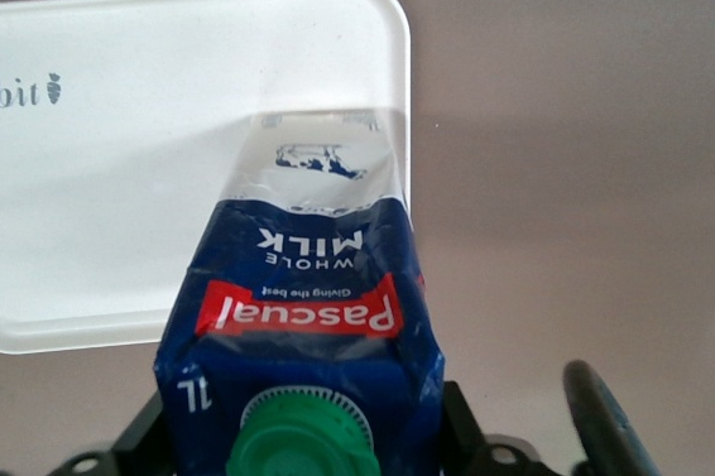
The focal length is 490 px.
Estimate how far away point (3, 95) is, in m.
0.26
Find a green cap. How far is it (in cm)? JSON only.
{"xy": [303, 462], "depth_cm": 11.2}
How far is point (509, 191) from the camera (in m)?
0.31
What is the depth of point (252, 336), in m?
0.12
